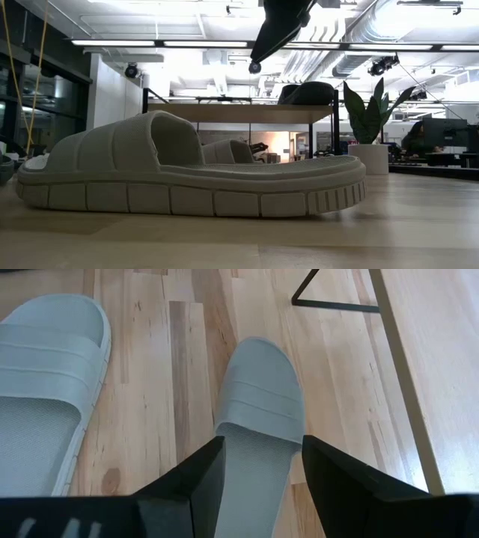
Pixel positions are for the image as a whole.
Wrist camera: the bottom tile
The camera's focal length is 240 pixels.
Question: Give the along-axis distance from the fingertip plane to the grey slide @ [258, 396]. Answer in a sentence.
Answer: Ignoring sideways offset, the grey slide @ [258, 396] is ahead of the fingertips along the tool axis by 5.6 in.

